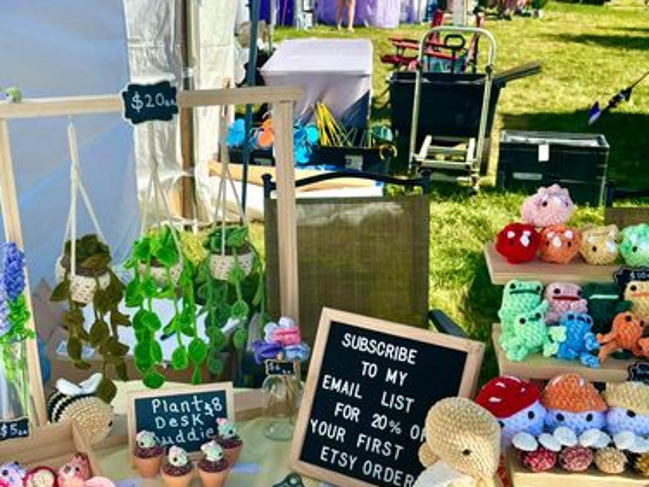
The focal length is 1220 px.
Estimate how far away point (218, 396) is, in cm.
175.2
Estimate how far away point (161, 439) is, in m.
1.734
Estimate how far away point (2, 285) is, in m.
1.612
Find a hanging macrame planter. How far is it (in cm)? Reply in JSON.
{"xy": [88, 290], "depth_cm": 174.5}
